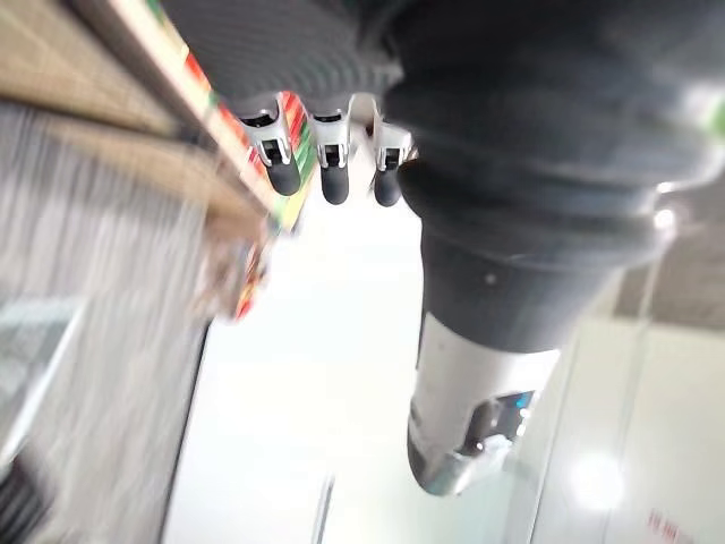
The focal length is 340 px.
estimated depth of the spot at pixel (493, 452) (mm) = 97
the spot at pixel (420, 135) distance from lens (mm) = 63
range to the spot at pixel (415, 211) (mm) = 73
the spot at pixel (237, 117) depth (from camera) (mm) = 118
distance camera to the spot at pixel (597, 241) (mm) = 62
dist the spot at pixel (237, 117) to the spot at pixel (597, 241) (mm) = 115
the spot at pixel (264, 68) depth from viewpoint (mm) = 76
